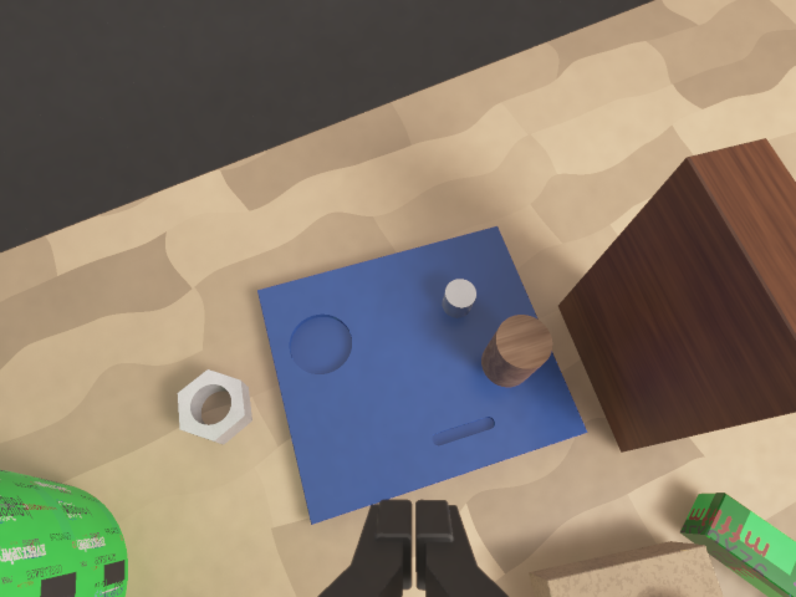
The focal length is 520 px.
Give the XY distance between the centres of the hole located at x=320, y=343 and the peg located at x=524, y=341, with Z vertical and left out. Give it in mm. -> Roughly 122 mm
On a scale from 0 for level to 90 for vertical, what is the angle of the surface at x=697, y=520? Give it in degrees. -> Roughly 90 degrees
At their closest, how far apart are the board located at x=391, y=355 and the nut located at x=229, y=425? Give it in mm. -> Roughly 21 mm
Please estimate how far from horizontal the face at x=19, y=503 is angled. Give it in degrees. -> Roughly 88 degrees
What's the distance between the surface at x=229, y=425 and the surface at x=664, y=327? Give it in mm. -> Roughly 247 mm
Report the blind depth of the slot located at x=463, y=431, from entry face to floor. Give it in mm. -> Roughly 3 mm
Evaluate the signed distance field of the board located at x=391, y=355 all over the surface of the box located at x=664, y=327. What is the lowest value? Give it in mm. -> Roughly 20 mm
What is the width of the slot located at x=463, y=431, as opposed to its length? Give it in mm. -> Roughly 8 mm
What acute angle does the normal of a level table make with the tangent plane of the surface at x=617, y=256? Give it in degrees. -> Roughly 0 degrees
